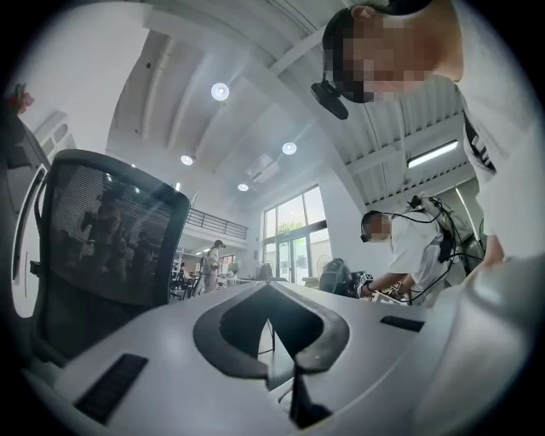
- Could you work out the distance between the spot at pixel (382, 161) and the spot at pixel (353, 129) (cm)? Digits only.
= 75.7
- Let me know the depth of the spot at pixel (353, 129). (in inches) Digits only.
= 55.8
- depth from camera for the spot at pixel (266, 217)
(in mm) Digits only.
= 6689
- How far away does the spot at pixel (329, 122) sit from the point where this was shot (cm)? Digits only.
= 138.4
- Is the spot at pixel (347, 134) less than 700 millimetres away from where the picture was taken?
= no
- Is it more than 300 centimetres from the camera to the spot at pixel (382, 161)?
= no
